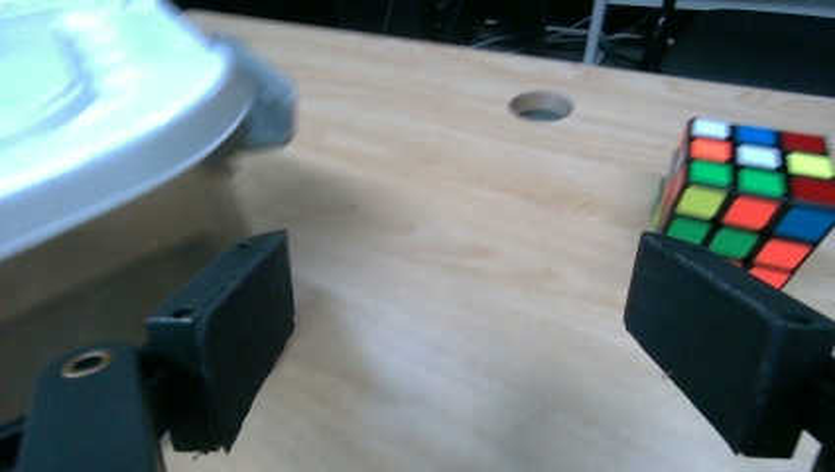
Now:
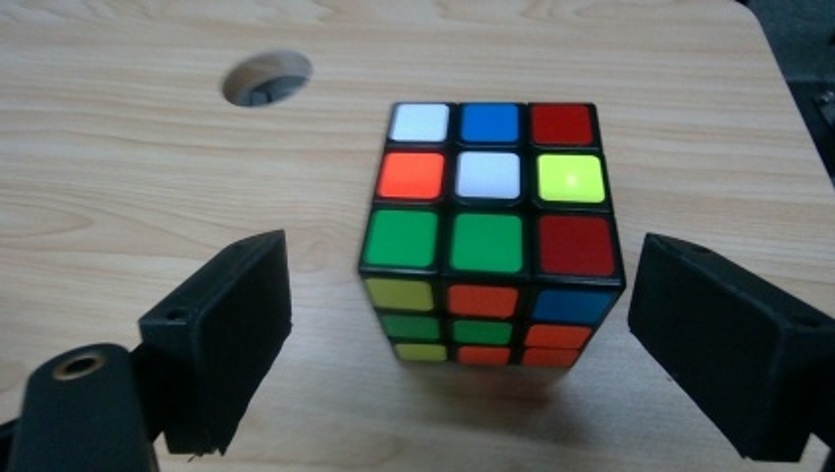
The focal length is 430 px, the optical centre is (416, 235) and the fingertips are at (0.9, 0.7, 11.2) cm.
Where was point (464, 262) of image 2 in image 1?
[748, 187]
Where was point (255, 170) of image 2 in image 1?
[540, 156]
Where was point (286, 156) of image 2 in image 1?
[562, 152]
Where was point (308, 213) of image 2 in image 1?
[581, 184]
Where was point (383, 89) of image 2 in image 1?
[629, 127]
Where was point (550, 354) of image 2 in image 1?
[768, 274]
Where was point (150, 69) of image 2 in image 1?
[458, 89]
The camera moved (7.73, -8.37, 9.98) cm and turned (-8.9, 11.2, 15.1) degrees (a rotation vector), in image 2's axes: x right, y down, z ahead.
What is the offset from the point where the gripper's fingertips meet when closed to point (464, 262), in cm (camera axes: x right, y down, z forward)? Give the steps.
Same point in image 1: (748, 187)
Lens distortion: small
Corrected for the turn = (748, 187) rotated by (8.9, -11.2, -15.1) degrees = (612, 59)
Parallax in y = 59 - 262 = -203 px
Pixels from centre = 59 - 235 = -176 px
Depth = (focal length * move down - pixels from centre * move ahead) / parallax = (430 * (-8.37) - (-176) * 9.98) / (-203) = (-3599.1 - (-1756.48)) / (-203) = -1842.62 / (-203) = 9.1 cm
Right of the camera = (x - centre x) * depth / focal length = (464 - 416) * 9.1 / 430 = 1.0 cm
Down from the camera = (y - centre y) * depth / focal length = (262 - 235) * 9.1 / 430 = 0.6 cm
Offset = (right, down, depth) - fingertips = (1.0, 0.6, 9.1) - (0.9, 0.7, 11.2) = (0.1, -0.1, -2.1) cm
Between the fingers? yes
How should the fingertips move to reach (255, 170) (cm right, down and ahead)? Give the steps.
Same point in image 1: (540, 156)
Lens distortion: small
Corrected for the turn = (540, 156) rotated by (8.9, -11.2, -15.1) degrees = (423, 69)
Parallax in x = 423 - 255 = 168 px
Pixels from centre = 423 - 416 = 7 px
Depth = (focal length * move right - pixels from centre * move ahead) / parallax = (430 * 7.73 - 7 * 9.98) / 168 = (3323.9 - 69.86) / 168 = 3254.04 / 168 = 19.4 cm
Right of the camera = (x - centre x) * depth / focal length = (255 - 416) * 19.4 / 430 = -7.3 cm
Down from the camera = (y - centre y) * depth / focal length = (170 - 235) * 19.4 / 430 = -2.9 cm
Offset = (right, down, depth) - fingertips = (-7.3, -2.9, 19.4) - (0.9, 0.7, 11.2) = (-8.2, -3.6, 8.2) cm
Between the fingers? no
